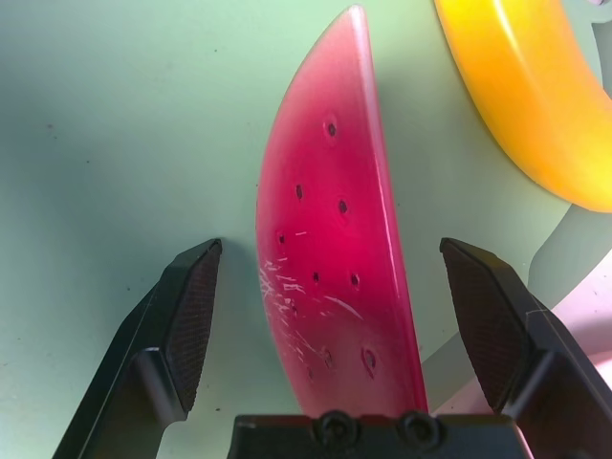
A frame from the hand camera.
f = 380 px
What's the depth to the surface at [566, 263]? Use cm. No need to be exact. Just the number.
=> 17
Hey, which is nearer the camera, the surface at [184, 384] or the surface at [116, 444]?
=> surface at [116, 444]
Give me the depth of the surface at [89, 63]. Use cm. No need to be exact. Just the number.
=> 12
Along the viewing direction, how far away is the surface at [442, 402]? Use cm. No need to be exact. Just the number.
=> 15
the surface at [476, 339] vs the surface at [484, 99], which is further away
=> surface at [484, 99]
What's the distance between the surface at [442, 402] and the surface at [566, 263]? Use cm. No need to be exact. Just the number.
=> 8
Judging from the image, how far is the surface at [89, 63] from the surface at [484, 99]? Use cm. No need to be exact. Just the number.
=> 14
